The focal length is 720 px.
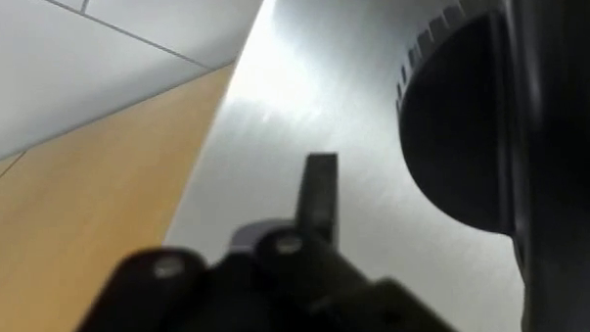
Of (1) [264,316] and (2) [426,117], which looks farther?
(2) [426,117]

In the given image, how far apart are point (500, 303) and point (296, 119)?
0.10 meters

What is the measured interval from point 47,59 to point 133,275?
1179 mm

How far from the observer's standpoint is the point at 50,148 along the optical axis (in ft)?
3.52

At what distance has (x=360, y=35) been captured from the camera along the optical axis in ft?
0.68

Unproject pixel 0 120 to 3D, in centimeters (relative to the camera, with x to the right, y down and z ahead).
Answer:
(-49.5, -7.9, 126.9)

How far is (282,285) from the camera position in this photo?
0.11 metres

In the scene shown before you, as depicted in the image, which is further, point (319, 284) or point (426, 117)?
point (426, 117)

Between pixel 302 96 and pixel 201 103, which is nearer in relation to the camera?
pixel 302 96

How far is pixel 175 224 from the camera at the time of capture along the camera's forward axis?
0.24m

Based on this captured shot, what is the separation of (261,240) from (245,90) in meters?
0.10

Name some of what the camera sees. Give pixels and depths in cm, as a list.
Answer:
- lid (557, 147): 14.5 cm

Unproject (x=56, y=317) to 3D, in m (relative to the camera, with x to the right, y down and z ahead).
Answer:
(-0.166, 0.106, 0.535)

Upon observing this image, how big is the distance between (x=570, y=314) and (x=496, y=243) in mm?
82

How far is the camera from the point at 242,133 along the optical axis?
0.23 m

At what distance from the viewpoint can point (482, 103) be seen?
6.79 inches

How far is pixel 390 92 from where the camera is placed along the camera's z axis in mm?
216

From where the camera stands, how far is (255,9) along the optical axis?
114.5 centimetres
